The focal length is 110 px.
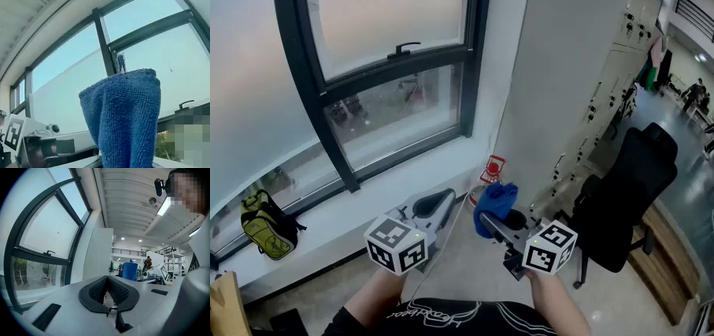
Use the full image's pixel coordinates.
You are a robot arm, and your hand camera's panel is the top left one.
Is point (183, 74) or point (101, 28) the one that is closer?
point (183, 74)

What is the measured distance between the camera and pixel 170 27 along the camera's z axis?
888 millimetres

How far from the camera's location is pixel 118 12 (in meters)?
1.23

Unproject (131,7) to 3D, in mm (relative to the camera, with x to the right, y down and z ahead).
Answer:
(258, -862, 1168)

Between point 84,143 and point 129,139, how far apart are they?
106mm

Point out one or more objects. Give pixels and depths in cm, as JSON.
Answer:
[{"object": "blue cloth", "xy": [120, 137], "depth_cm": 7.2}]

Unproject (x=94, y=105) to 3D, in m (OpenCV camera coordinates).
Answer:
(-0.008, 0.017, 0.091)

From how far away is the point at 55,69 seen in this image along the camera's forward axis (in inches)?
63.03

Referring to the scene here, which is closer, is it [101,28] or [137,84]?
[137,84]

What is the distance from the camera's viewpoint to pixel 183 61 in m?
0.80

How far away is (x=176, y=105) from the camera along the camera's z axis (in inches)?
30.31

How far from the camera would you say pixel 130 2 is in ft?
3.89

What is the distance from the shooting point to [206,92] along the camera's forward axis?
667 millimetres

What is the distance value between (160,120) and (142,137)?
2.768ft

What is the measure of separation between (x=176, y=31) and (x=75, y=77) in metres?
1.13

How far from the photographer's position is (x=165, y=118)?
0.76 metres

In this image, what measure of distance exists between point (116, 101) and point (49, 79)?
1.77m

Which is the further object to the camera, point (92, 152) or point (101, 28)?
point (101, 28)
